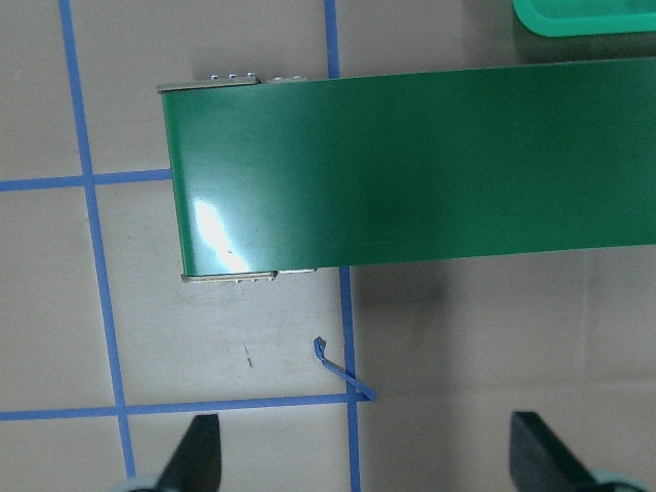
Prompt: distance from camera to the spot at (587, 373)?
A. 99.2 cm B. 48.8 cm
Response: B

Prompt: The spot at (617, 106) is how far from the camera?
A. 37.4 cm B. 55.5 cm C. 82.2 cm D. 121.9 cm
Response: A

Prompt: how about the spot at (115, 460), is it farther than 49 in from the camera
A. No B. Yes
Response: A

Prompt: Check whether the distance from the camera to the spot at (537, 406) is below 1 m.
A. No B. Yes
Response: B

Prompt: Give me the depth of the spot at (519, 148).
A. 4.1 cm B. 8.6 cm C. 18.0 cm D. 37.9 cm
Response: D

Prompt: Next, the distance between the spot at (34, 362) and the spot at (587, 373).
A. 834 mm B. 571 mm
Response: B

